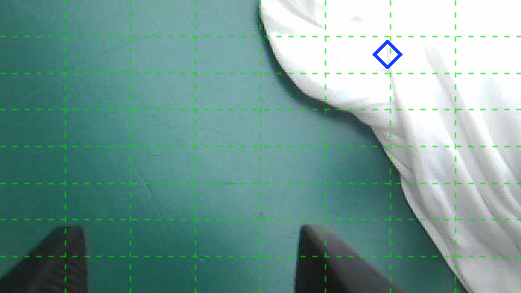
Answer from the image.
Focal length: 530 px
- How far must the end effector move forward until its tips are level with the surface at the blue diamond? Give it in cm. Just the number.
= 20.2
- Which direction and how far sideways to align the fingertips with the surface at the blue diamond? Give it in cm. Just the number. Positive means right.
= 11.5
